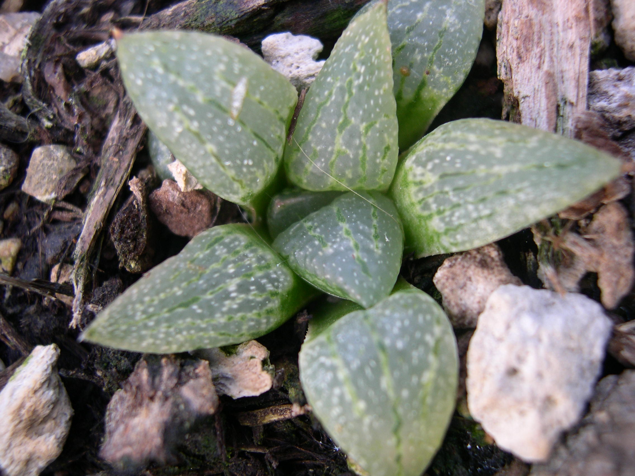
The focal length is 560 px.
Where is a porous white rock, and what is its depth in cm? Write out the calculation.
Position in the image: (534, 365)
Endpoints: (509, 450), (557, 293)
Size in the image = sqrt((557 - 509)^2 + (450 - 293)^2) = 164 px
Actual size ≈ 1.2 cm
Depth = focal length * actual size / size in the image = 560 * 1.2 / 164 = 4.1 cm
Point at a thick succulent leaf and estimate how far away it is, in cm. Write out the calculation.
Position in the image: (490, 183)
Endpoints: (395, 202), (614, 159)
Size in the image = sqrt((614 - 395)^2 + (202 - 159)^2) = 223 px
Actual size ≈ 1.6 cm
Depth = focal length * actual size / size in the image = 560 * 1.6 / 223 = 4.0 cm
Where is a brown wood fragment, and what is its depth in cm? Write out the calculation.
Position in the image: (106, 192)
Endpoints: (70, 325), (129, 100)
Size in the image = sqrt((129 - 70)^2 + (325 - 100)^2) = 233 px
Actual size ≈ 2.2 cm
Depth = focal length * actual size / size in the image = 560 * 2.2 / 233 = 5.3 cm
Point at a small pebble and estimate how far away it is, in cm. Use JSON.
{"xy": [47, 171], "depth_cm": 5.7}
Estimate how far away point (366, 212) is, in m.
0.047
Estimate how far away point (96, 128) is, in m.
0.058
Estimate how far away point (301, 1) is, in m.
0.056
